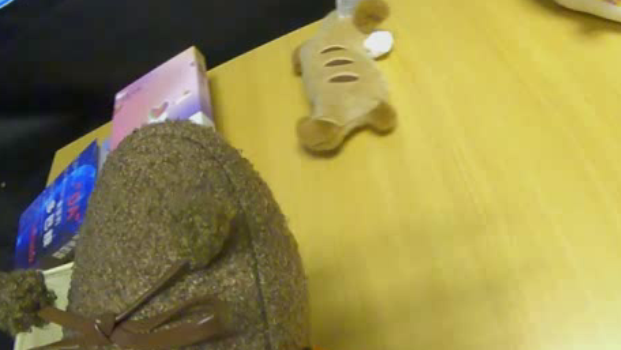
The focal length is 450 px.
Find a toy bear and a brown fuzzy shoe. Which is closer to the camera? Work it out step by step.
Toy bear: at (346, 76), depth ~ 50.3 cm
Brown fuzzy shoe: at (179, 282), depth ~ 12.2 cm
Compare the depths: 12.2 < 50.3
Closer to the camera: brown fuzzy shoe
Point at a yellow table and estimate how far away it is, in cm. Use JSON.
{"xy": [579, 241], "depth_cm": 33.2}
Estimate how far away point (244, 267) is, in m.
0.128
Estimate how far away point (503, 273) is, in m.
0.353
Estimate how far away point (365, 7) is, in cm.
54.7
